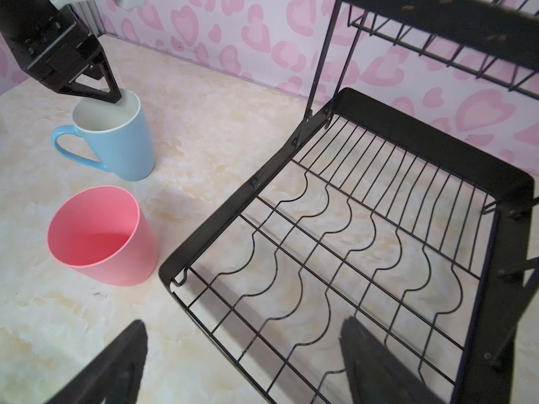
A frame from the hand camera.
Q: Estimate the left/right move needed to align the gripper with the dish rack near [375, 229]. I need it in inches.
A: 7.0 inches right
Q: If the end effector travels 5 inches straight along where it's pointed, does it stop short of the light blue mug near [109, 118]? Return a boolean.
A: True
Q: would 4 inches of forward travel leave the gripper short of the dish rack
Return a boolean.
A: True
Q: sideways + vertical offset from gripper axis to the light blue mug near [109, 118]
I need it in inches.
A: 7.4 inches left / 1.8 inches up
